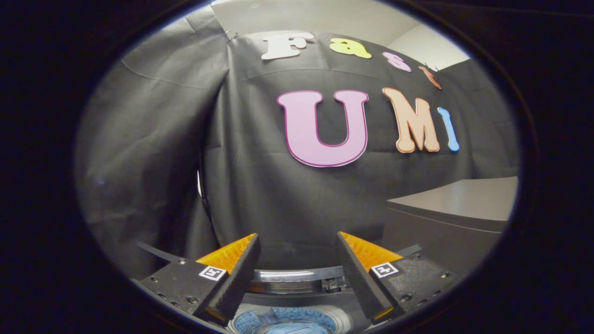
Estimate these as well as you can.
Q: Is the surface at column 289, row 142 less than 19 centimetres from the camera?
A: No
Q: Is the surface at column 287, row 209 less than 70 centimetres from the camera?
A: Yes
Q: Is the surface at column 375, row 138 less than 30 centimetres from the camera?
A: No
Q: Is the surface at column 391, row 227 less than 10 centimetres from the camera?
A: No
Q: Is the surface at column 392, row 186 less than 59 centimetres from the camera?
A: Yes
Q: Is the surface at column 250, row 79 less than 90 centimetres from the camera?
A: Yes
